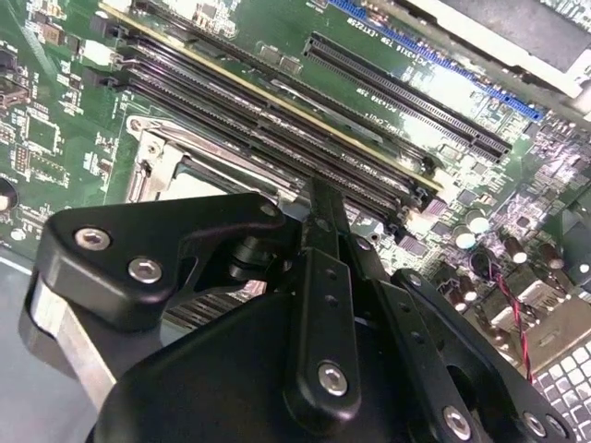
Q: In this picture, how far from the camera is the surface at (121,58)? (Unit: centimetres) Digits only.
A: 14.7
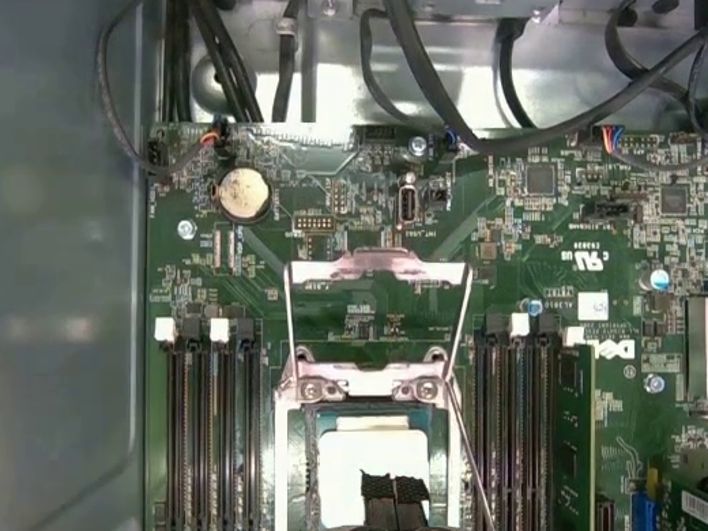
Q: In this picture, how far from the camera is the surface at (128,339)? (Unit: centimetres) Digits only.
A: 21.0
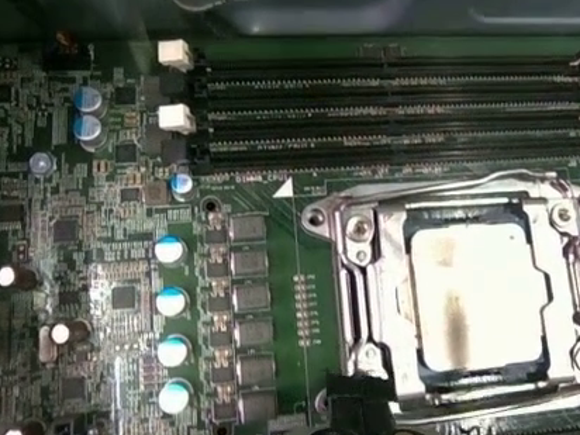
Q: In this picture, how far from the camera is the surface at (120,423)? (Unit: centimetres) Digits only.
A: 16.5
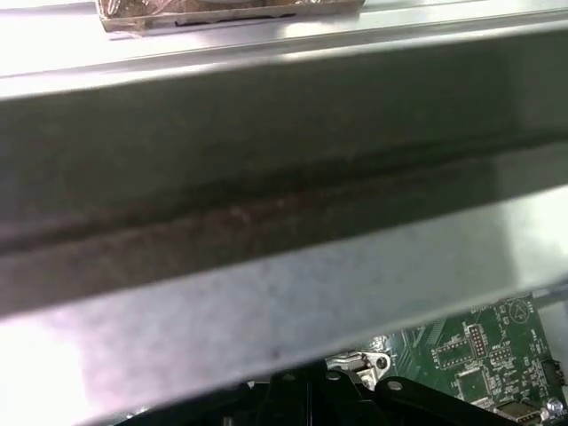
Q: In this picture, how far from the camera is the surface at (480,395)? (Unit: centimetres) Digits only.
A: 18.0
